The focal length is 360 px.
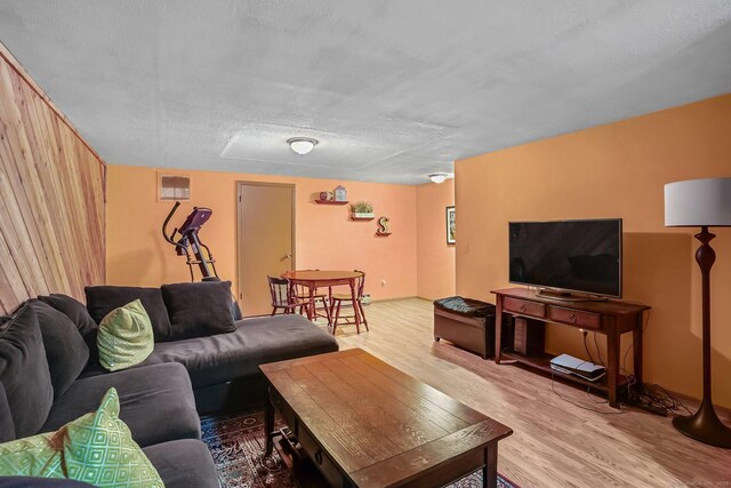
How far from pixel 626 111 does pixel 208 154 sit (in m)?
4.06

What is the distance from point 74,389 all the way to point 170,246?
3.35 m

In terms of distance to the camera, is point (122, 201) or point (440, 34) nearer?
point (440, 34)

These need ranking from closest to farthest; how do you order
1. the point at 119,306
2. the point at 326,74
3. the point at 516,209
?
the point at 326,74 → the point at 119,306 → the point at 516,209

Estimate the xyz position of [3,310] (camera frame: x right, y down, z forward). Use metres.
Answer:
(-1.82, 0.33, 1.80)

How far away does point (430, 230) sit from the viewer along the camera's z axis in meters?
6.56

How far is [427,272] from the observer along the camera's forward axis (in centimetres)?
663

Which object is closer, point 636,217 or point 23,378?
point 23,378

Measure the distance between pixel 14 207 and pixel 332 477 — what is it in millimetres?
2258

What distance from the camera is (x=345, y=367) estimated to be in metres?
2.08

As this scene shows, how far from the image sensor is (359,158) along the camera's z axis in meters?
4.37

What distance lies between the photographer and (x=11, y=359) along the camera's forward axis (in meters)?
1.36

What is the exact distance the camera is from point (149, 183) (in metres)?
4.81

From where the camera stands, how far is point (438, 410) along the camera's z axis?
1.58 m

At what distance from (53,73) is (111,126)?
1.02 metres

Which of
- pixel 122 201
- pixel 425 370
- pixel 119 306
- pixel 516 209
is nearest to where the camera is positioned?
pixel 119 306

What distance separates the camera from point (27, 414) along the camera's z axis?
134 cm

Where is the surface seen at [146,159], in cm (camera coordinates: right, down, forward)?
(-266, -103, 435)

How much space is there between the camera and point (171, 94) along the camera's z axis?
240 cm

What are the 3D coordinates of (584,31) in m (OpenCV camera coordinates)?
(1.02, -0.99, 1.67)

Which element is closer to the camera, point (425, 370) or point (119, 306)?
point (119, 306)

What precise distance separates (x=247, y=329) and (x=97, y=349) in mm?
1027

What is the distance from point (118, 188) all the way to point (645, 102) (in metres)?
5.64
